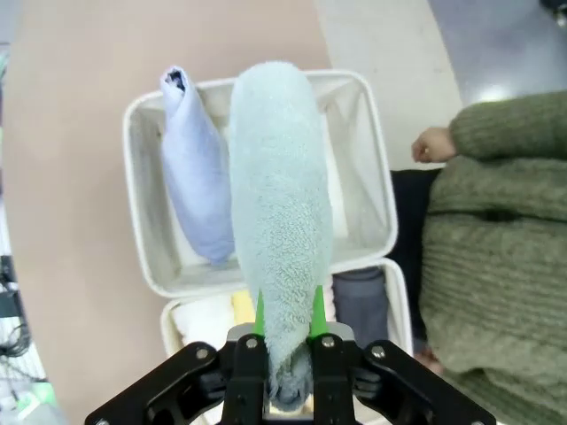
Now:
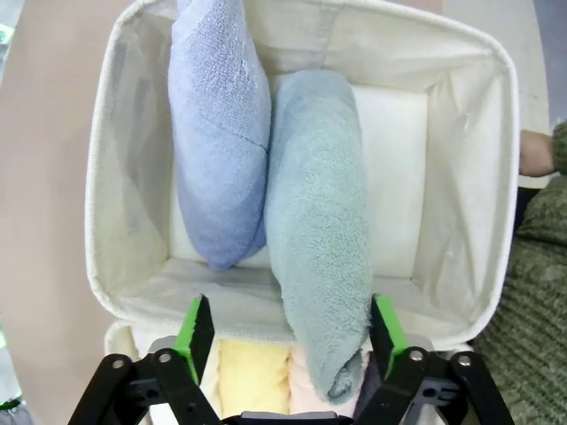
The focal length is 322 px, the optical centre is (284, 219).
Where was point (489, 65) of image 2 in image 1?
[354, 88]
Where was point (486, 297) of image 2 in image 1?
[389, 225]
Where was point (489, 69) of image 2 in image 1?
[355, 90]
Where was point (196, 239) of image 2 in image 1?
[198, 246]
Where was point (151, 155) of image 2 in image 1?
[155, 198]
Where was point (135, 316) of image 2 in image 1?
[181, 293]
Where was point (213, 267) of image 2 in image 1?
[213, 263]
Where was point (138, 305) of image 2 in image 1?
[179, 288]
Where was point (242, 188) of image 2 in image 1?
[222, 203]
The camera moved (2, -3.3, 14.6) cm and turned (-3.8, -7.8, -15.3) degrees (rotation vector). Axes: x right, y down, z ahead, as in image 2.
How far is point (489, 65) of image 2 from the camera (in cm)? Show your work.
In image 1: (354, 88)
Lens distortion: too large to triangulate
Estimated depth ~ 18.3 cm
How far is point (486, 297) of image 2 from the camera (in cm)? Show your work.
In image 1: (389, 225)
Lens distortion: too large to triangulate
Estimated depth ~ 19.5 cm
